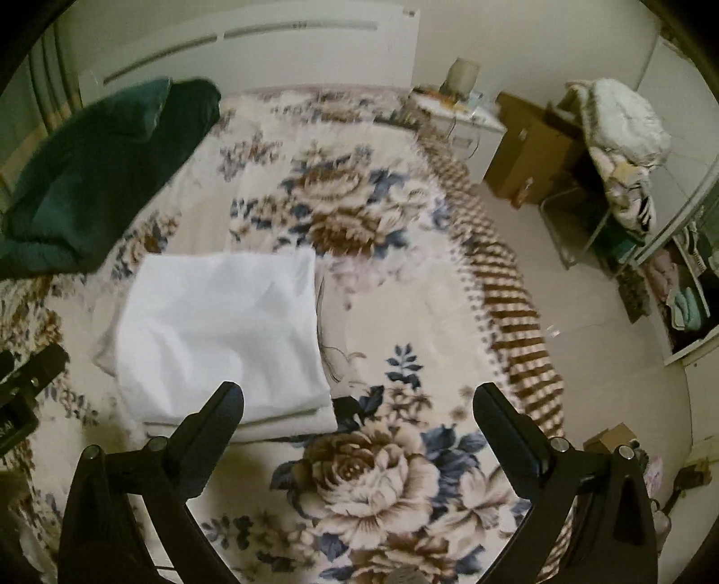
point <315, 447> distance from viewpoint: 36.7 centimetres
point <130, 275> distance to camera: 45.4 centimetres
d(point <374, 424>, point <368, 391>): 5.1 centimetres
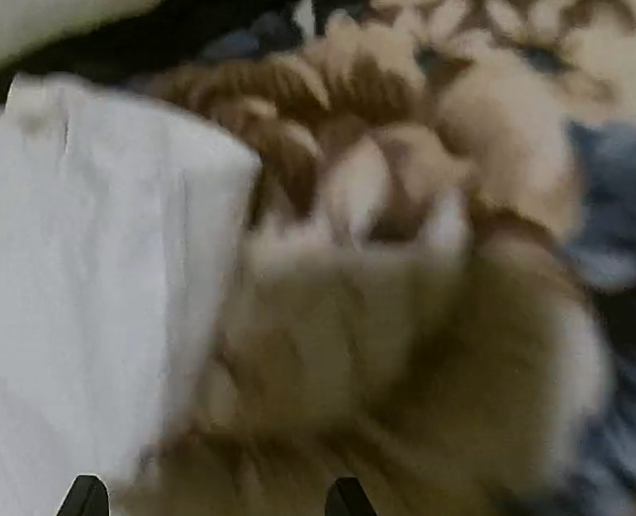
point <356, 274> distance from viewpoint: 14.5 centimetres
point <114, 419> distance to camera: 17.1 centimetres
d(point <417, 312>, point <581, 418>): 5.5 centimetres
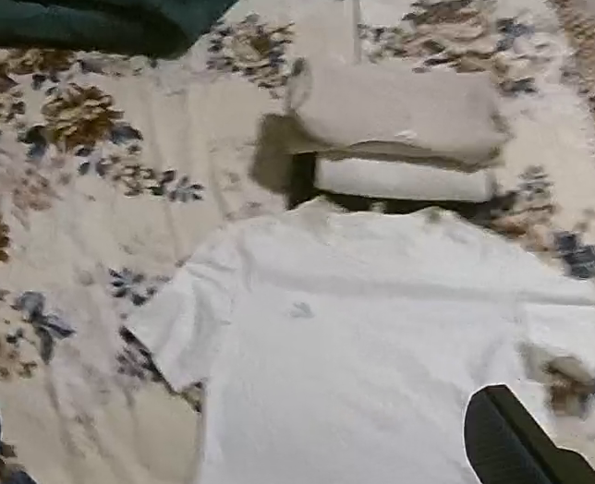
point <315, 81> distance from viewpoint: 84.3 centimetres
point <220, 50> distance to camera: 105.1 centimetres
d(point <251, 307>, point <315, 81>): 35.5 centimetres
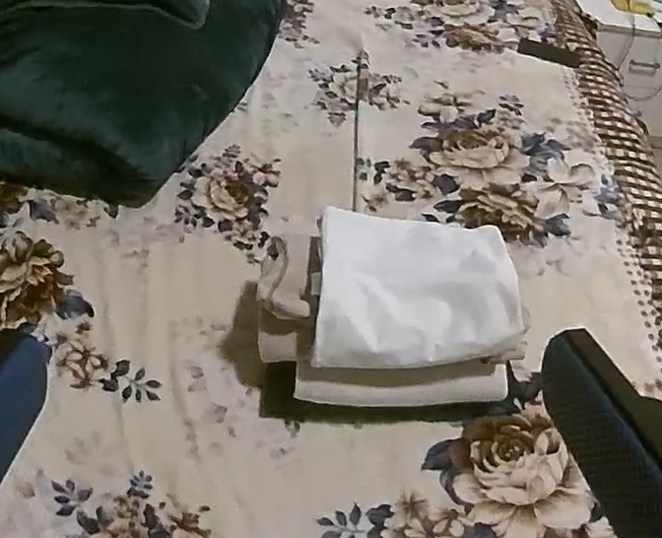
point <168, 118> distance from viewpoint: 101.6 centimetres
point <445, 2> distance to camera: 157.2 centimetres
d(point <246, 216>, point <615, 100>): 93.3 centimetres
